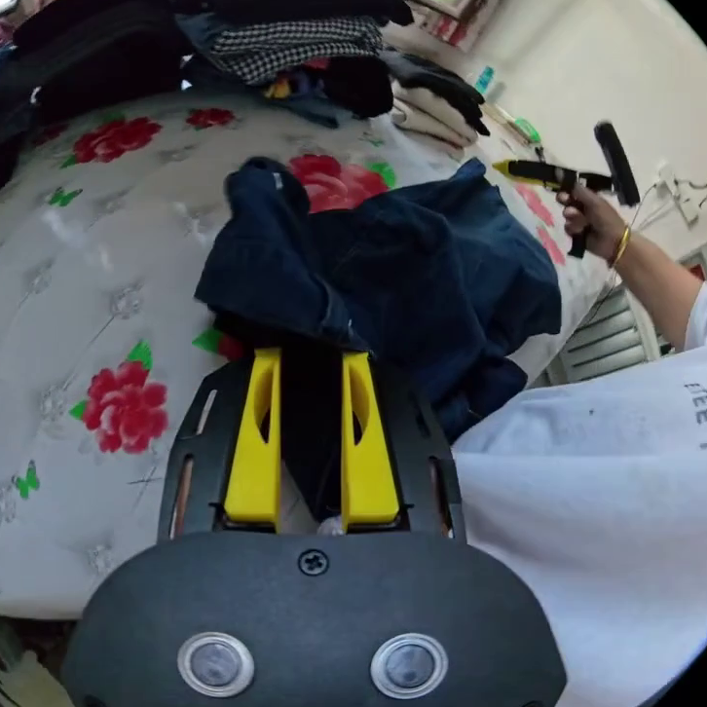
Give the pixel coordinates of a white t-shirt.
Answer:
[628, 498]

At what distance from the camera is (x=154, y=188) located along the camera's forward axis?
32.6 cm

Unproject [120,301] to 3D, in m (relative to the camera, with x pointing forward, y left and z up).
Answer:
(0.267, 0.299, 0.068)

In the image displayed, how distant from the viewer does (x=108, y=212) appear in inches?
11.22

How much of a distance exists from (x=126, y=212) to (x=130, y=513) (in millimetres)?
430

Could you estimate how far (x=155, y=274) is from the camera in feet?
0.964

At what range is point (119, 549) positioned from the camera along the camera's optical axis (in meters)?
0.187

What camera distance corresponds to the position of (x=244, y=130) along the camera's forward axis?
0.435 metres

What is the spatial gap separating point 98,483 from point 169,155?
0.552 metres

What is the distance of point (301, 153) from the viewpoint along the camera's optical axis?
0.460 m

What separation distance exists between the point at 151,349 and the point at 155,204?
24.9 centimetres

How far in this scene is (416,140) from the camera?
2.199 feet

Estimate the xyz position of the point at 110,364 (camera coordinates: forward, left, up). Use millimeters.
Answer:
(245, 290, -14)

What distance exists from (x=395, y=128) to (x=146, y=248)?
0.767m

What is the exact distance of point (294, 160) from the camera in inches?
17.55

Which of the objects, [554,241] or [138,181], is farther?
[554,241]

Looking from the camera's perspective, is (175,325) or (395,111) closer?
(175,325)

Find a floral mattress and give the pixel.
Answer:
(44, 283)
